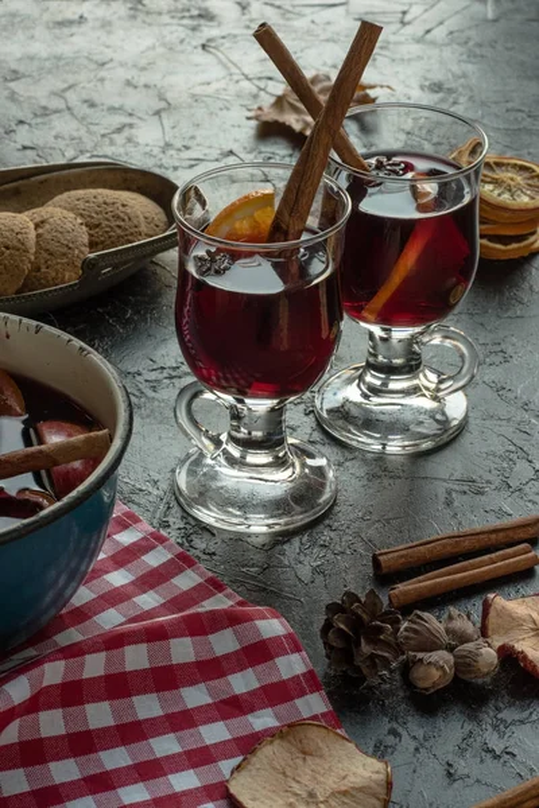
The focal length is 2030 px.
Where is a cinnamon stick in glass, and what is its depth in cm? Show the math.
Location: (322, 140)
Opposite edges: (279, 240), (371, 24)
Size in pixels = √((371 - 279)² + (240 - 24)²) = 235 px
True size ≈ 9.4 cm
Depth = focal length × true size / size in pixels = 2030 × 9.4 / 235 = 81.2 cm
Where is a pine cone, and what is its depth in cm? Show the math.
Location: (361, 634)
Opposite edges: (345, 591), (376, 676)
Size in pixels = √((376 - 345)² + (676 - 591)²) = 90 px
True size ≈ 3.5 cm
Depth = focal length × true size / size in pixels = 2030 × 3.5 / 90 = 78.9 cm
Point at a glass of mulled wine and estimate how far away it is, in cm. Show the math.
Location: (254, 346)
Opposite edges: (254, 532), (256, 163)
Size in pixels = √((256 - 254)² + (532 - 163)²) = 369 px
True size ≈ 15.4 cm
Depth = focal length × true size / size in pixels = 2030 × 15.4 / 369 = 84.7 cm
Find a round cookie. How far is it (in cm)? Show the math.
Location: (104, 216)
Opposite edges: (59, 194), (143, 236)
Size in pixels = √((143 - 59)² + (236 - 194)²) = 94 px
True size ≈ 4.7 cm
Depth = focal length × true size / size in pixels = 2030 × 4.7 / 94 = 101.5 cm
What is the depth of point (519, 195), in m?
1.057
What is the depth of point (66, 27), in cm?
135.3
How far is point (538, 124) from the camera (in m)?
1.214
